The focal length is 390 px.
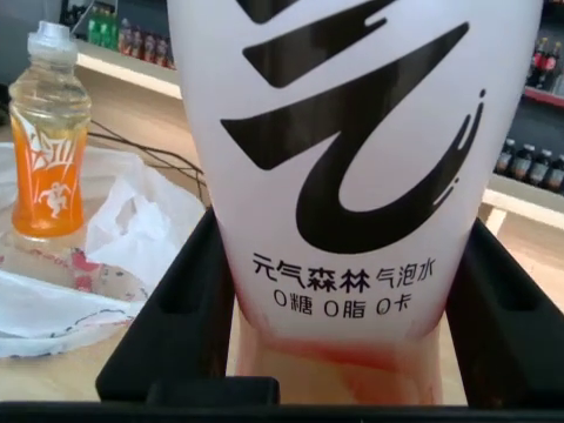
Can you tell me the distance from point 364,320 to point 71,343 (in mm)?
313

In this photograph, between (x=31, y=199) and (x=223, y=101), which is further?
(x=31, y=199)

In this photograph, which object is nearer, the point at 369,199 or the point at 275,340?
the point at 369,199

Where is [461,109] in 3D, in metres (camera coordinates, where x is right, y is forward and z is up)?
(0.028, 0.058, 0.016)

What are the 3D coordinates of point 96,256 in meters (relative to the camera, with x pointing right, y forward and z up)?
(-0.179, 0.382, -0.044)

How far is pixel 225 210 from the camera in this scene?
0.080m

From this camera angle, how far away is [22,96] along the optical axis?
374mm

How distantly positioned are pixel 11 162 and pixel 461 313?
1.694ft

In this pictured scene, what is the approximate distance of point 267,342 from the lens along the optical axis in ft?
0.310

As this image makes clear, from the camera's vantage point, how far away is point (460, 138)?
6.1cm

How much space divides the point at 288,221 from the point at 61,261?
423mm

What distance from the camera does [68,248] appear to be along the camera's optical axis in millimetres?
438

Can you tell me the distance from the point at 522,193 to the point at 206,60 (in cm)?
56.1

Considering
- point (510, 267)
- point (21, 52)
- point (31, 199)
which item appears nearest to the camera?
point (510, 267)

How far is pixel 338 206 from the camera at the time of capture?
66 mm

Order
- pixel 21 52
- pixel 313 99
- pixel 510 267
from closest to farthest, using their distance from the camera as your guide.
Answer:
pixel 313 99, pixel 510 267, pixel 21 52

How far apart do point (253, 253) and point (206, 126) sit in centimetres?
2.7

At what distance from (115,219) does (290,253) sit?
1.171 feet

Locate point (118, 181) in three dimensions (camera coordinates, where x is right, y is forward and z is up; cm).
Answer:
(-17.9, 43.1, 3.3)

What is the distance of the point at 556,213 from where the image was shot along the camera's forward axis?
455 millimetres

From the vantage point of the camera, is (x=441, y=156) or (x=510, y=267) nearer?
(x=441, y=156)

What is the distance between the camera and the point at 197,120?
0.071 m

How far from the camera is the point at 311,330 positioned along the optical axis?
8.5cm
